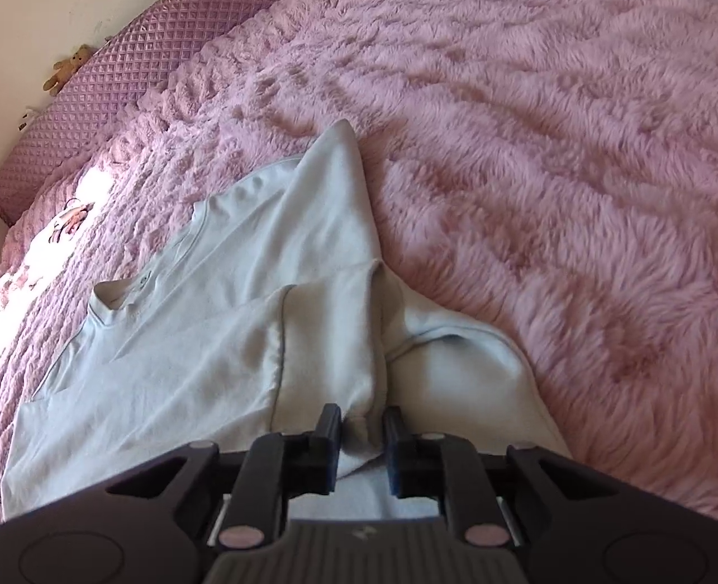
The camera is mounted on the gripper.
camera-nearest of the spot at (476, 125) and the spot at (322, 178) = the spot at (476, 125)
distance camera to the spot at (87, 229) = 97.0 cm
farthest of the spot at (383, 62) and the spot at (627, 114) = the spot at (383, 62)
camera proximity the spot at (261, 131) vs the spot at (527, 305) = the spot at (527, 305)
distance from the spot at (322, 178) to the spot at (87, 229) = 99.4 cm
